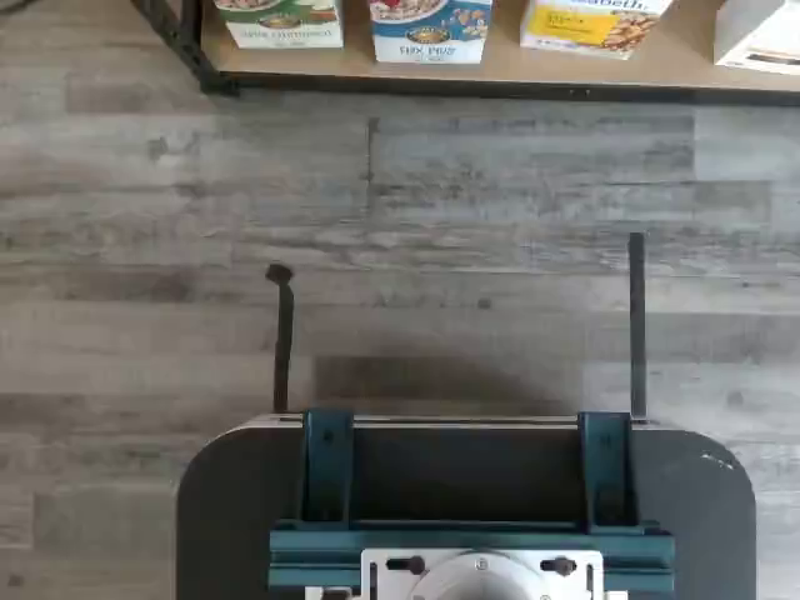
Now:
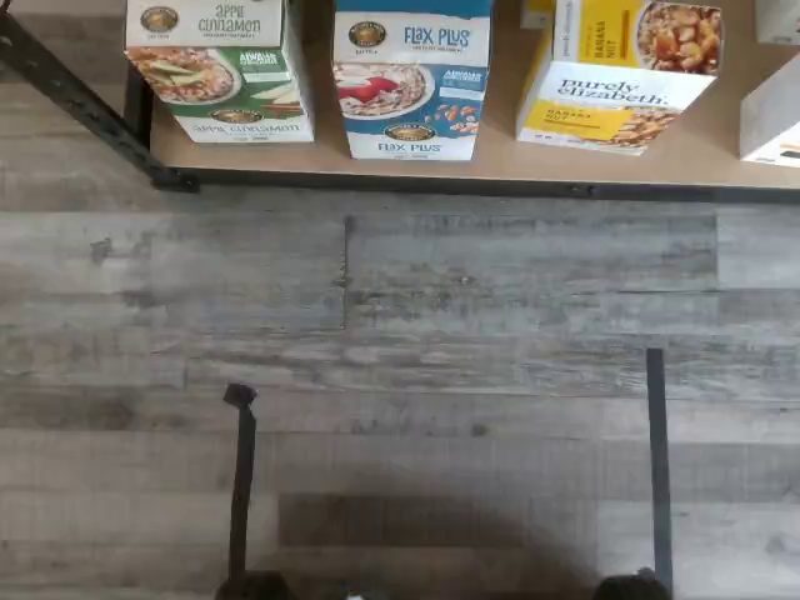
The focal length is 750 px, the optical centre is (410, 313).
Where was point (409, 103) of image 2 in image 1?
[428, 7]
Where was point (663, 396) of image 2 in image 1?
[642, 274]
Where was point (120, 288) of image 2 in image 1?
[174, 181]
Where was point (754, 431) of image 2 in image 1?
[720, 303]
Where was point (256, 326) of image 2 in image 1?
[293, 214]
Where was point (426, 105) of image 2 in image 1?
[443, 10]
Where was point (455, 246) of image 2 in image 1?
[465, 144]
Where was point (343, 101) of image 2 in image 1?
[372, 6]
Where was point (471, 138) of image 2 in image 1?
[481, 41]
